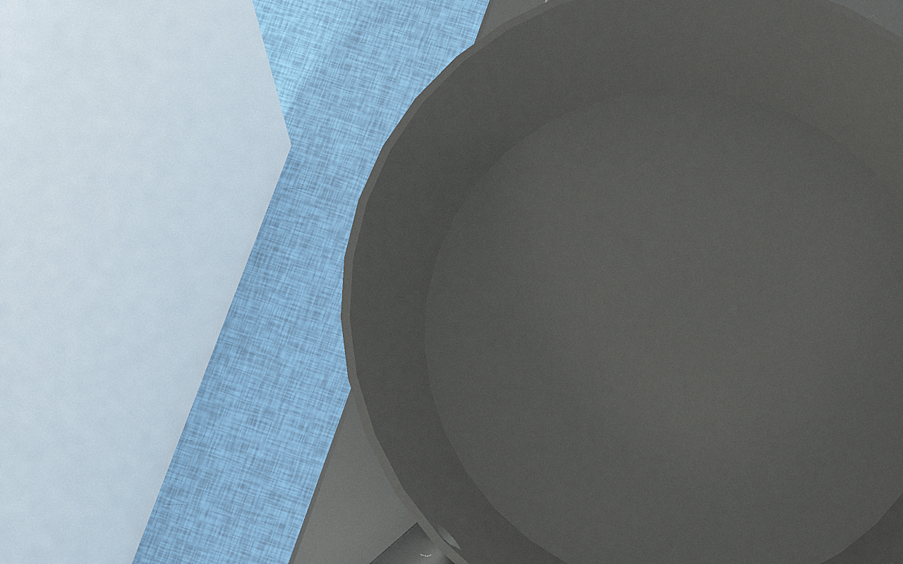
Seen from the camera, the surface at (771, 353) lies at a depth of 0.617 meters.
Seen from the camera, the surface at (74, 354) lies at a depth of 1.051 meters.
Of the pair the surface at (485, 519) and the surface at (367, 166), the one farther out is the surface at (367, 166).
